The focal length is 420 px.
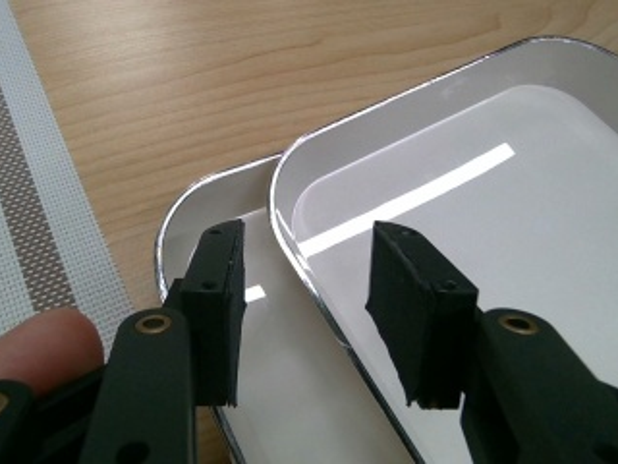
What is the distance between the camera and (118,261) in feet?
0.425

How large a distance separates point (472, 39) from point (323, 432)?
23.7 cm

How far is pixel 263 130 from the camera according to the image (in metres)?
0.175

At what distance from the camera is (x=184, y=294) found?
0.235 ft

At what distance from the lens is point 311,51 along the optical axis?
0.211 meters

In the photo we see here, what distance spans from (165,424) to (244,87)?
16.3 centimetres

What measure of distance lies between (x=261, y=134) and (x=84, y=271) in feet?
0.289

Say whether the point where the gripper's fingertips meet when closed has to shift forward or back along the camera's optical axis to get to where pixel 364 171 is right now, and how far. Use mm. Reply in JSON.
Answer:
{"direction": "forward", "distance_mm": 66}

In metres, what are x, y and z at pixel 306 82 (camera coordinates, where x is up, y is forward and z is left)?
(0.071, 0.198, 0.002)

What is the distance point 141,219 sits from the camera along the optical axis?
0.456ft

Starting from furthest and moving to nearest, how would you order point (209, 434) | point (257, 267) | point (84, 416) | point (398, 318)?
1. point (257, 267)
2. point (209, 434)
3. point (398, 318)
4. point (84, 416)

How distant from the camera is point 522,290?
171 millimetres

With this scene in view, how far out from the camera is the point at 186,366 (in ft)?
0.191

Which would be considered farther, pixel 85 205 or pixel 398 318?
pixel 85 205

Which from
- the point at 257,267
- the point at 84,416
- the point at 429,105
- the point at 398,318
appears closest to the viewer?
the point at 84,416

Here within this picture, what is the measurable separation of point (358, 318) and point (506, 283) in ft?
0.230

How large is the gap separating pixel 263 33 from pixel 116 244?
135 millimetres

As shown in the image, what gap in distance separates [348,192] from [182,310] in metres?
0.112

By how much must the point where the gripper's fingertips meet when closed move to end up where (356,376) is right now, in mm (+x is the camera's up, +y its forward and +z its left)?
(-38, 17, -14)

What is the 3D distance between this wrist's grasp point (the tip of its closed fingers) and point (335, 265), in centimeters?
4.0

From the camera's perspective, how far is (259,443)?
0.115 metres

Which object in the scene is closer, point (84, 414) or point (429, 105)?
point (84, 414)

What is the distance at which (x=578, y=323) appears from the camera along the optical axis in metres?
0.169

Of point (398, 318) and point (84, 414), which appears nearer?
point (84, 414)

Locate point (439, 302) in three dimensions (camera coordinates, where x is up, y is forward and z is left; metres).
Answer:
(-0.012, 0.074, -0.022)

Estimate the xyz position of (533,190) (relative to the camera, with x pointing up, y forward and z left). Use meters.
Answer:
(0.019, 0.196, -0.100)

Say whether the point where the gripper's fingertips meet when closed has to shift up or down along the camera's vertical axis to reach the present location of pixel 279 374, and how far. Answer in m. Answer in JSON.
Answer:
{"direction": "down", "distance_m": 0.036}
